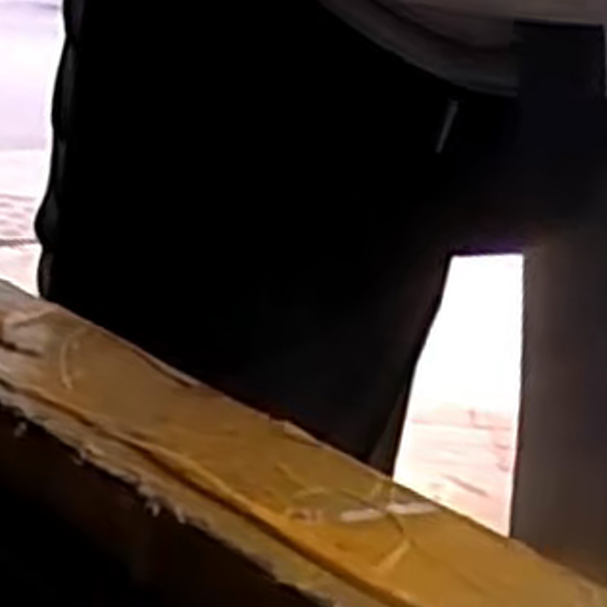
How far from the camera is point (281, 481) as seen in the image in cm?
28.3

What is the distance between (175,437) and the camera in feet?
0.96

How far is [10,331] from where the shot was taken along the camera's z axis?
351 millimetres

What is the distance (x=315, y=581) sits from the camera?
0.791ft

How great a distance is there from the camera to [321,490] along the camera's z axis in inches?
10.98

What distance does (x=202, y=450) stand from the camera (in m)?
0.29

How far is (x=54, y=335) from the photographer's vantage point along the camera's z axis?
1.143 ft

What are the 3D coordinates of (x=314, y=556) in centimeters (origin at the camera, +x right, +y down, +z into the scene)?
(0.2, 4.8, 25.0)

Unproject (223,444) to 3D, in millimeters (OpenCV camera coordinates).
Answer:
(-18, 32, 296)

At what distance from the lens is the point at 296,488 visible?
280mm

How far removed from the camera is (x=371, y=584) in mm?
243
